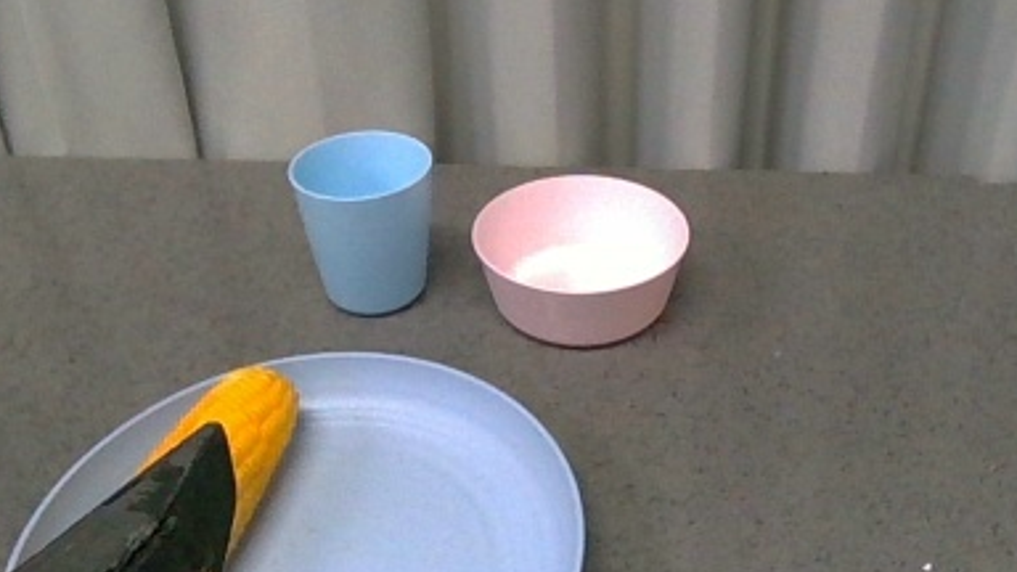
**Question:** Suppose a toy car drives from the corn straight to the photo's left side. Does it have to cross the middle of the photo? Format: JSON
**Answer:** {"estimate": "no"}

**Question:** Calling sorted(objects, key=lambda o: o.y) on pixel coordinates with y pointing down, which is first, the corn or the cup? Format: JSON
**Answer:** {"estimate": "the cup"}

**Question:** Would a gripper entering from the left border of the photo reach the cup sooner than one entering from the right border? Format: JSON
**Answer:** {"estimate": "yes"}

**Question:** Which half of the picture (left or right) would you mask so that the cup stays visible? Format: JSON
**Answer:** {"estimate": "right"}

